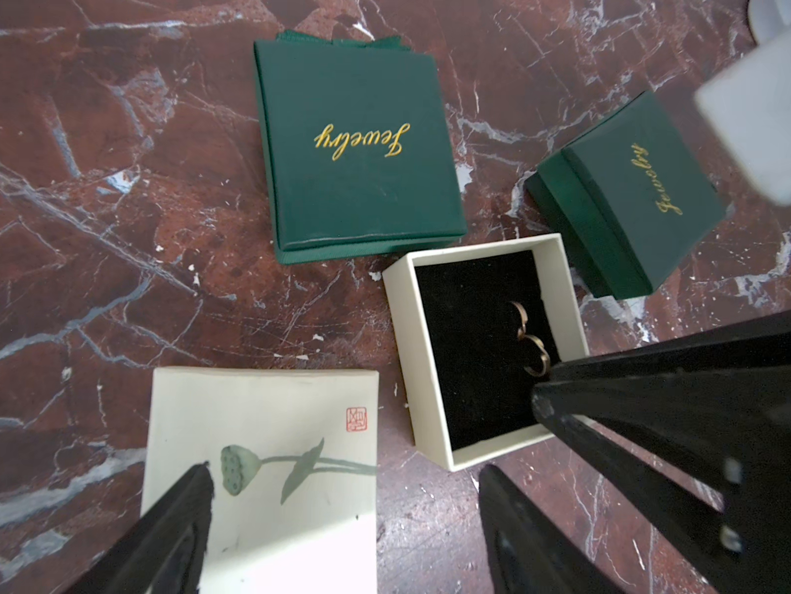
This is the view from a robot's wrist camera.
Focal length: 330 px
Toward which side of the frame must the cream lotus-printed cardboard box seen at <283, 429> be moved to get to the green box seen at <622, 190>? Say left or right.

Right

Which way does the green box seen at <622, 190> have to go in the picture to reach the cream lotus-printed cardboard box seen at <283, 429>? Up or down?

Down

